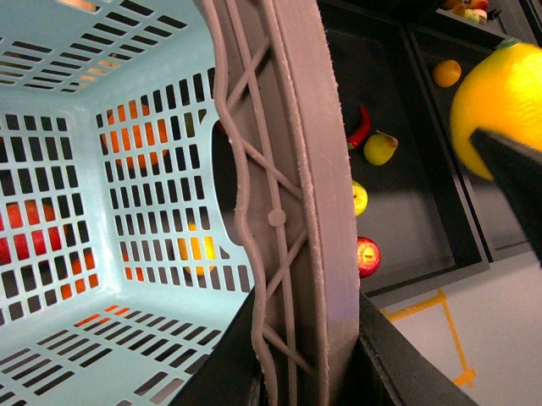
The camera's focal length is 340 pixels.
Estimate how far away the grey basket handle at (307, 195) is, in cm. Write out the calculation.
Physical span ≈ 2.4 cm
Edge pixels: (234, 208), (351, 188)
Span in pixels = √((351 − 234)² + (208 − 188)²) = 119 px
Depth = focal length × physical span / span in pixels = 340 × 2.4 / 119 = 6.9 cm
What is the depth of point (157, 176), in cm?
29.5
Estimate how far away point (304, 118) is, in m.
0.065
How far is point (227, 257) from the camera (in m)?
0.302
